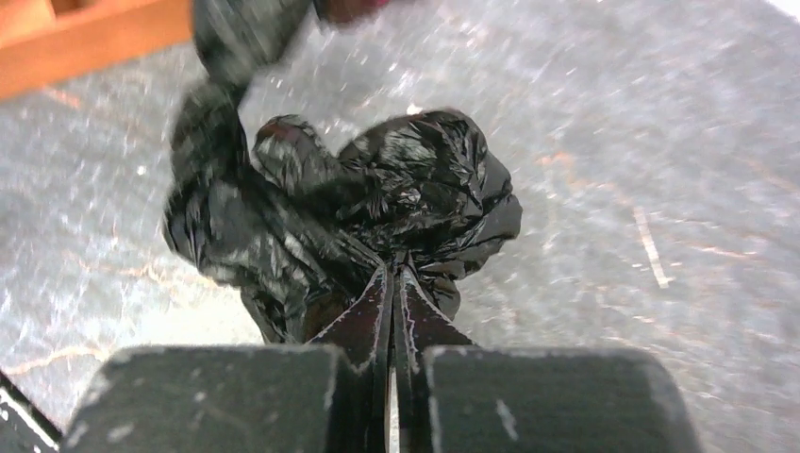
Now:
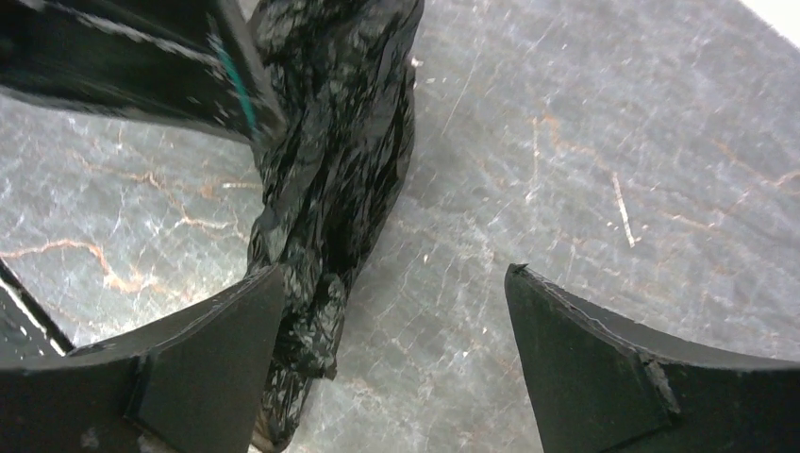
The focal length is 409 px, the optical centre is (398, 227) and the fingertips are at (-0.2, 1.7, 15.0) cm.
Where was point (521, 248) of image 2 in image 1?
[543, 304]
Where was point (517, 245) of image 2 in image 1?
[539, 301]
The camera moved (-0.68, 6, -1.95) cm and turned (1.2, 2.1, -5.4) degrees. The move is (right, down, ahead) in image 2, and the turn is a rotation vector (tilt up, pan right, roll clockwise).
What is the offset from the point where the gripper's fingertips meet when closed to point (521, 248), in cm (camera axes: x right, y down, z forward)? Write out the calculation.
Match in image 1: (543, 304)
Lens distortion: small
With the camera's turn undone = (543, 304) rotated by (-1.2, -2.1, 5.4) degrees = (519, 324)
Parallax in y = 324 - 248 = 76 px
Pixels from centre = 324 - 227 = 97 px
Depth = (focal length · move down - pixels from centre · move ahead) / parallax = (409 · 6 - 97 · (-1.95)) / 76 = (2454 - (-189.15)) / 76 = 2643.15 / 76 = 34.8 cm
Right of the camera = (x - centre x) · depth / focal length = (521 - 398) · 34.8 / 409 = 10.5 cm
Down from the camera = (y - centre y) · depth / focal length = (248 - 227) · 34.8 / 409 = 1.8 cm
Offset = (right, down, depth) - fingertips = (10.5, 1.8, 34.8) - (-0.2, 1.7, 15.0) = (10.7, 0.1, 19.8) cm
Would the fingertips close on that exact spot? no
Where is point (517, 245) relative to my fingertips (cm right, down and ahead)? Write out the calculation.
Match in image 1: (539, 301)
Lens distortion: small
With the camera's turn undone = (539, 301) rotated by (-1.2, -2.1, 5.4) degrees = (515, 321)
Parallax in y = 321 - 245 = 76 px
Pixels from centre = 321 - 227 = 94 px
Depth = (focal length · move down - pixels from centre · move ahead) / parallax = (409 · 6 - 94 · (-1.95)) / 76 = (2454 - (-183.3)) / 76 = 2637.3 / 76 = 34.7 cm
Right of the camera = (x - centre x) · depth / focal length = (517 - 398) · 34.7 / 409 = 10.1 cm
Down from the camera = (y - centre y) · depth / focal length = (245 - 227) · 34.7 / 409 = 1.5 cm
Offset = (right, down, depth) - fingertips = (10.1, 1.5, 34.7) - (-0.2, 1.7, 15.0) = (10.3, -0.2, 19.7) cm
Would the fingertips close on that exact spot? no
